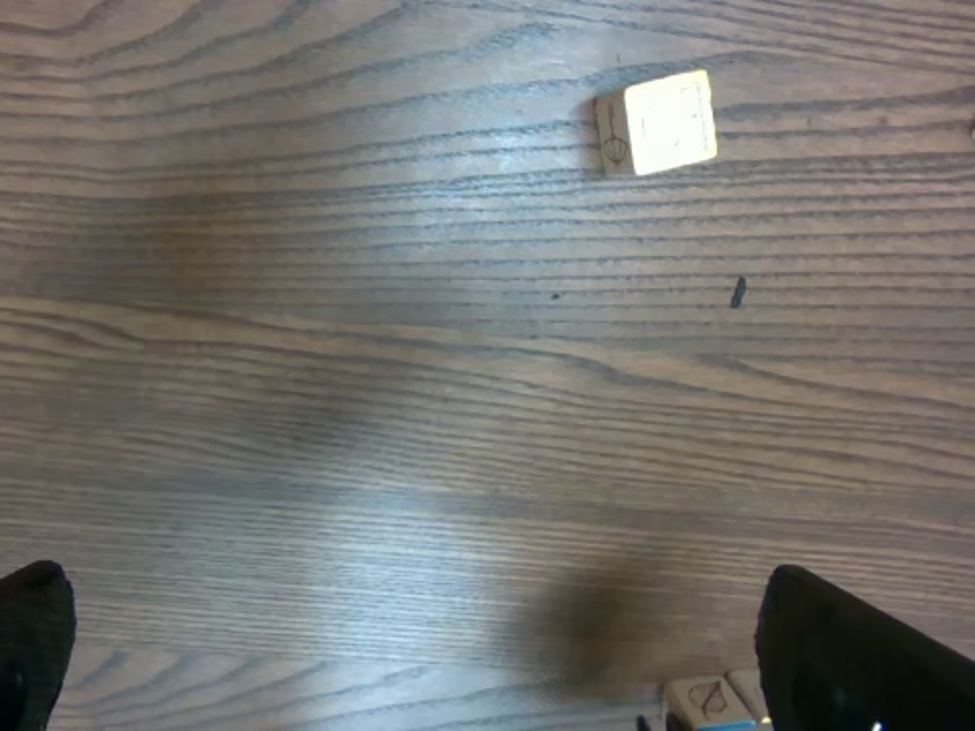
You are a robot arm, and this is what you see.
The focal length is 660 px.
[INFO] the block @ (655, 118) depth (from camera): 9 inches.
